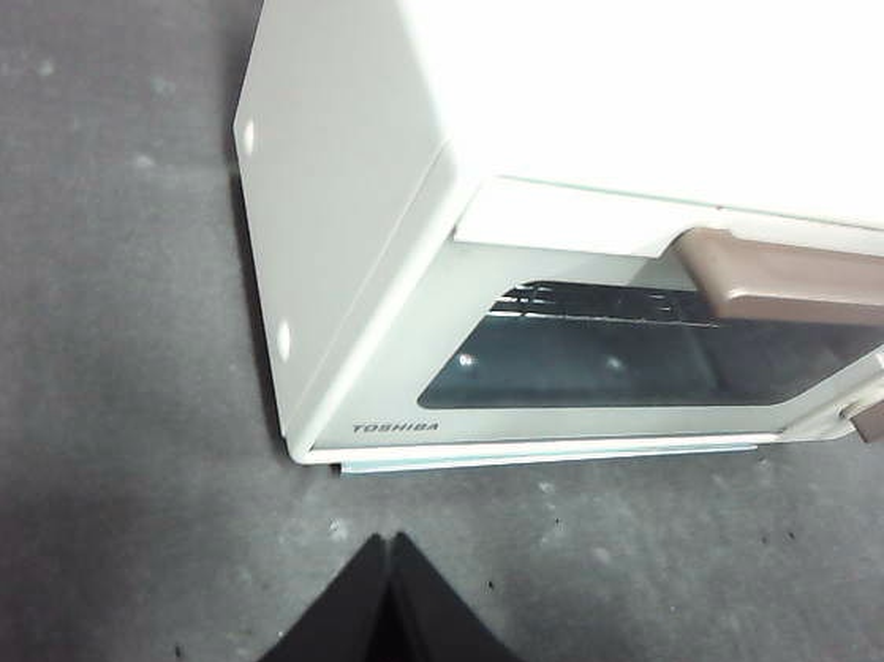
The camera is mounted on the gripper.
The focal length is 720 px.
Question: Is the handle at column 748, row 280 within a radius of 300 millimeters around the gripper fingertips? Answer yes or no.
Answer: yes

